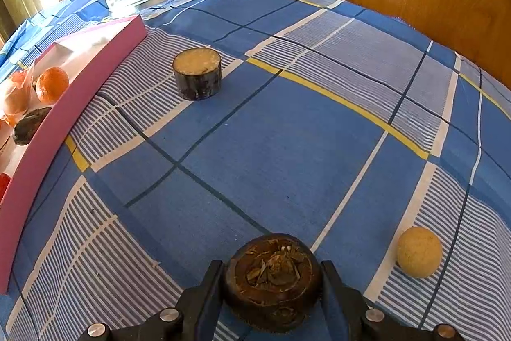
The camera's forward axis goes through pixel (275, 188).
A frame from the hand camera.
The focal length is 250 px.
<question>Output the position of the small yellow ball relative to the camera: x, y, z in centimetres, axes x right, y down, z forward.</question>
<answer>(7.4, 2.3, 11.0)</answer>
